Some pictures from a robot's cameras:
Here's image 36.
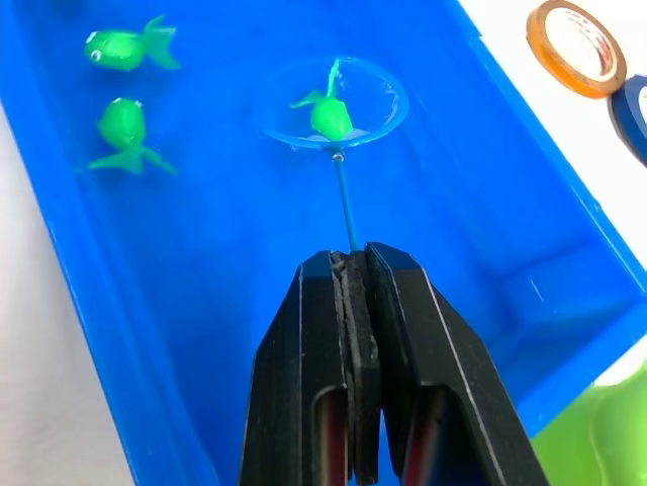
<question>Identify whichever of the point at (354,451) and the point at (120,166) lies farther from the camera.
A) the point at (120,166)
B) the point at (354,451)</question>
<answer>A</answer>
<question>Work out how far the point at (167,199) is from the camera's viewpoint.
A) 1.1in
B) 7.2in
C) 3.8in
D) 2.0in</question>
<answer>B</answer>
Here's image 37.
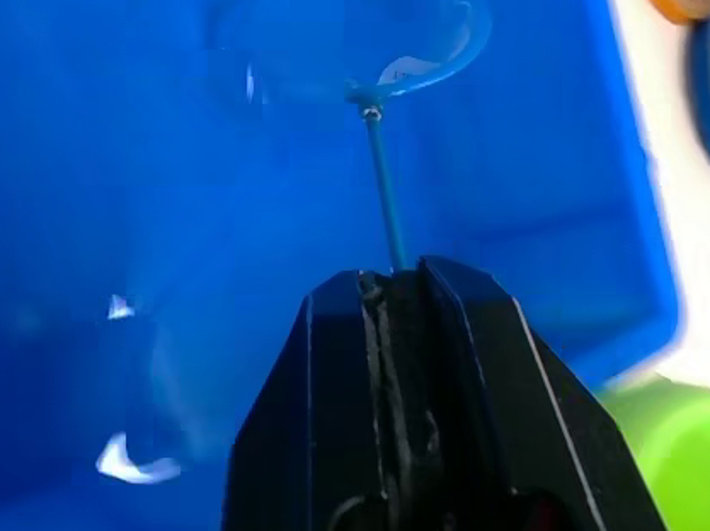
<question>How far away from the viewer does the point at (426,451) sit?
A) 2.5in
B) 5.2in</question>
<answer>A</answer>
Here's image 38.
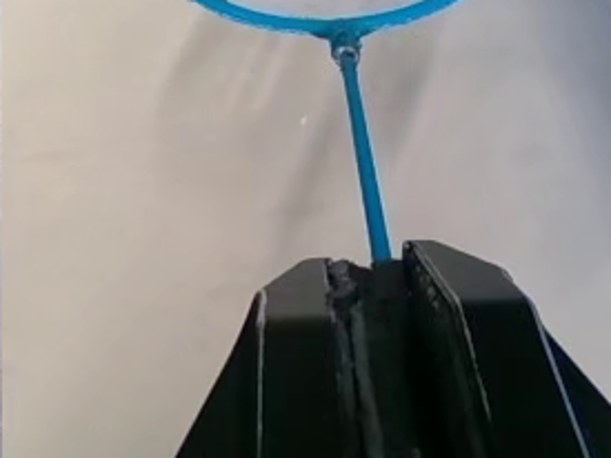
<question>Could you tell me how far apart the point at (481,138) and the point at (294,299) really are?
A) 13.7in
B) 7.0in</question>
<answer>B</answer>
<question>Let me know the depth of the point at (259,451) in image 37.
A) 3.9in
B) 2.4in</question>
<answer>B</answer>
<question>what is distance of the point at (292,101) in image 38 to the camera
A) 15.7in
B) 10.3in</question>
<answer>B</answer>
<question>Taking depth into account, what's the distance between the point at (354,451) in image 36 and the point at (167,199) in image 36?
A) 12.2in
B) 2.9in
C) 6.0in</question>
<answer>C</answer>
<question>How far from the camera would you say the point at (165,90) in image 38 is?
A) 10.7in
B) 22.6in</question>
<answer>A</answer>
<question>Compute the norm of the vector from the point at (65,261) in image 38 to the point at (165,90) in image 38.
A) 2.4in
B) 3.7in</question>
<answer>A</answer>
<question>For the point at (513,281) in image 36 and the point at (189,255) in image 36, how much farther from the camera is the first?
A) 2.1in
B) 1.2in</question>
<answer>B</answer>
